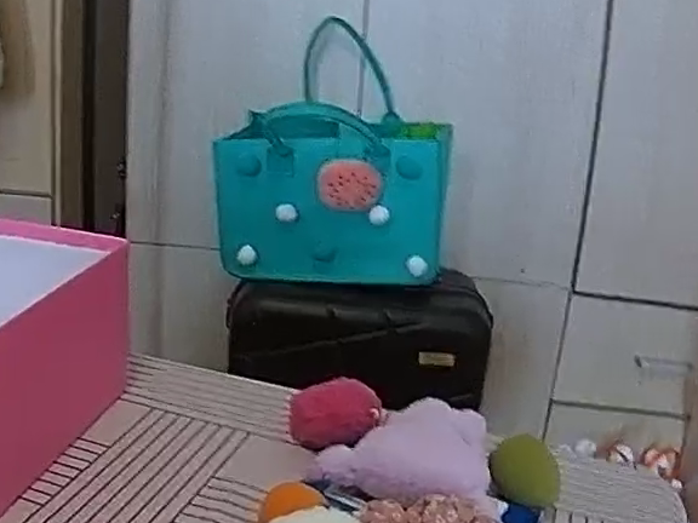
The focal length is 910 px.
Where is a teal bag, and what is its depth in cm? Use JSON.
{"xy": [332, 197], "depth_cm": 113.4}
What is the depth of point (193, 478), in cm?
54.1
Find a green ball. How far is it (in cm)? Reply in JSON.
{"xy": [522, 470], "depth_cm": 51.1}
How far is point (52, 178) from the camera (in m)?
1.519
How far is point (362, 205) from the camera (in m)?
1.137
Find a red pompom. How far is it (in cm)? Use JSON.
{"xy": [335, 412], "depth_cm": 56.4}
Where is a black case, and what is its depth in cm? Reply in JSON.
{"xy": [362, 331], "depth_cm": 117.0}
